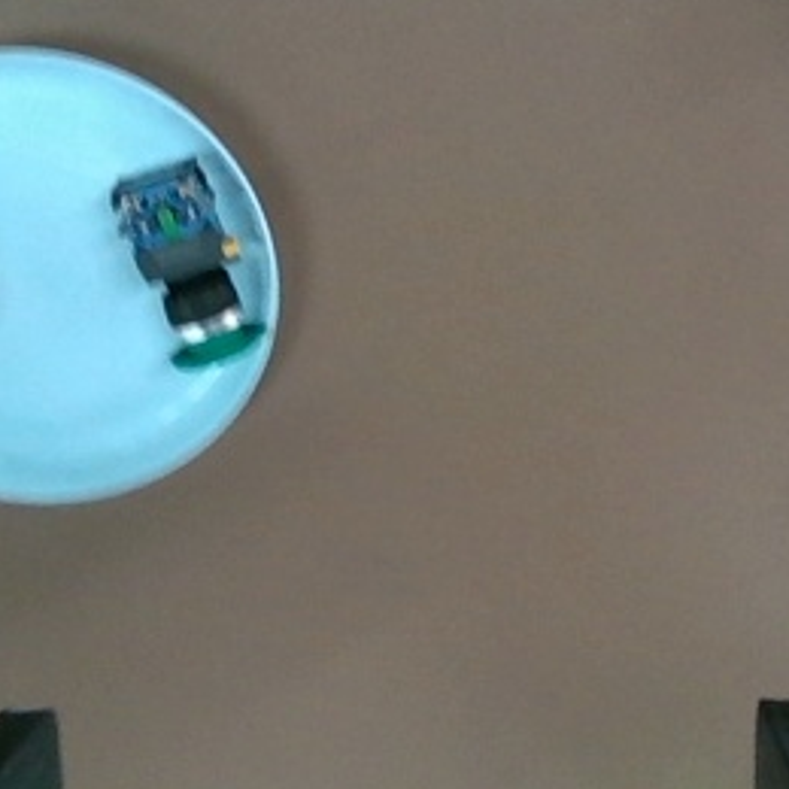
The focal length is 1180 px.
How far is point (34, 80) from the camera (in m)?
0.436
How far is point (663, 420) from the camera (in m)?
0.542
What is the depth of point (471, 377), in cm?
51.7
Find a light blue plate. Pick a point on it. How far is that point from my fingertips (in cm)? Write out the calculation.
Where the fingertips would meet: pixel (415, 727), depth ~ 16.4 cm
Light blue plate: pixel (50, 399), depth ~ 48.3 cm
Ahead = object depth - fingertip depth = 48.3 - 16.4 = 31.9 cm
Right of the fingertips ~ -17.0 cm
Down from the fingertips ~ -1.5 cm
Distance = sqrt(ahead**2 + right**2 + down**2) = sqrt(31.9**2 + (-17.0)**2 + (-1.5)**2) = 36.2 cm
